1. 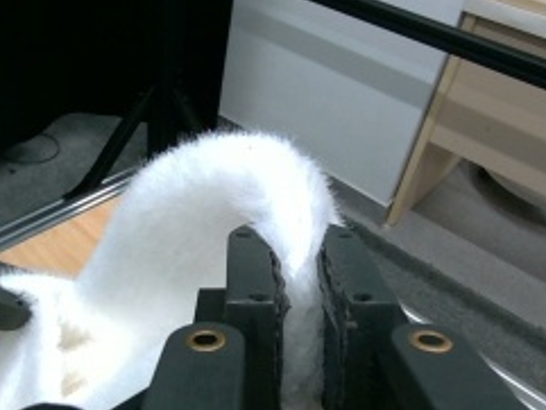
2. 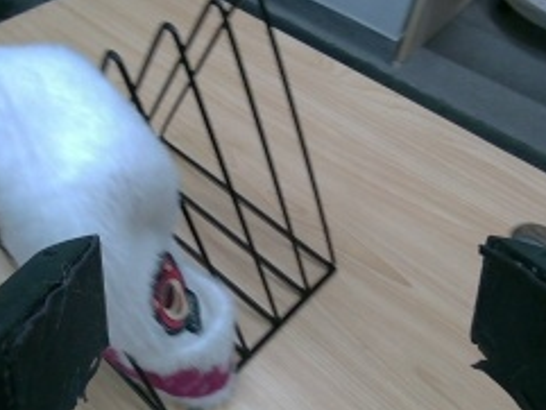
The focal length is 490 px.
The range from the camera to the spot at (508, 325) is 87 mm.
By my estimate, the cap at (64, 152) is 170 mm from the camera.
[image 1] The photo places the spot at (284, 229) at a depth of 111 mm.
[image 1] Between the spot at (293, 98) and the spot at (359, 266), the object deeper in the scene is the spot at (293, 98).
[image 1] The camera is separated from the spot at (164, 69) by 1455 mm.
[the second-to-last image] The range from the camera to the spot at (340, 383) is 80 mm.
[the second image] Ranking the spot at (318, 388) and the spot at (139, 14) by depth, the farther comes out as the spot at (139, 14).
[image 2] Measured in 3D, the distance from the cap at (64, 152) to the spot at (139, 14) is 428 mm.
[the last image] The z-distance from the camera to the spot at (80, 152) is 171 mm.
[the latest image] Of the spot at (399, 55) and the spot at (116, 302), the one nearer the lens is the spot at (116, 302).
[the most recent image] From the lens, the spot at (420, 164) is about 443 mm away.
